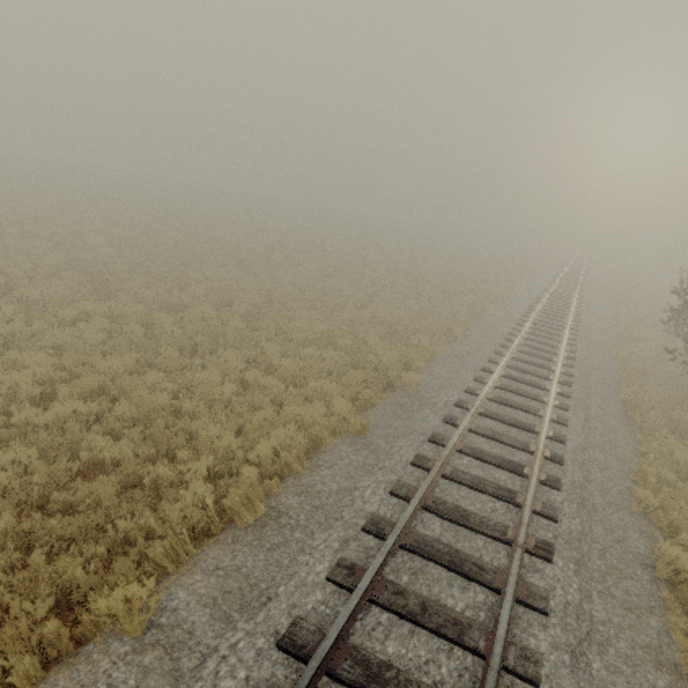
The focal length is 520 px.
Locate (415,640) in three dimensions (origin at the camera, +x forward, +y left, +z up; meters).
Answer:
(5.88, -0.78, -3.16)

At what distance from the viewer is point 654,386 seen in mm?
17322

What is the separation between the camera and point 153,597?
5626 mm

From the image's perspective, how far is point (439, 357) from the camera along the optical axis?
1618 centimetres

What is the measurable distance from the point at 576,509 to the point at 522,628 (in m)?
3.29

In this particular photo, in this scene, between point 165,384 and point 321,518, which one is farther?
point 165,384

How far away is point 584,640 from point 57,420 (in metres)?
8.53

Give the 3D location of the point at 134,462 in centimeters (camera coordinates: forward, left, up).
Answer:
(837, 323, -180)

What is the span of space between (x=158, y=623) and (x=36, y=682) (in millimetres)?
1101

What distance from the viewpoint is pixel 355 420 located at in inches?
406

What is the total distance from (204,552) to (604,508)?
22.6 ft

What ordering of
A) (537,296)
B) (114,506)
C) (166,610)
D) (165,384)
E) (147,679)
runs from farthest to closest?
(537,296)
(165,384)
(114,506)
(166,610)
(147,679)

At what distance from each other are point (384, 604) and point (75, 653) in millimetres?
3197

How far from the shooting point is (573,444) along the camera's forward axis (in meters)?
11.4

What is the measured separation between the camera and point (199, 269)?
68.9 ft

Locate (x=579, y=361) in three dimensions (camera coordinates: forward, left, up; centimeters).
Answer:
(1792, -822, -56)

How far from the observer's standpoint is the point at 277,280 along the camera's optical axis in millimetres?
22680

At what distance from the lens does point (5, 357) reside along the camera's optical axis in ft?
37.3

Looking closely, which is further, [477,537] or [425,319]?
[425,319]

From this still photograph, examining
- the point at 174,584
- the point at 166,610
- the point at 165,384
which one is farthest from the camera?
the point at 165,384

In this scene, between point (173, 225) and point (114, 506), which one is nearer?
point (114, 506)
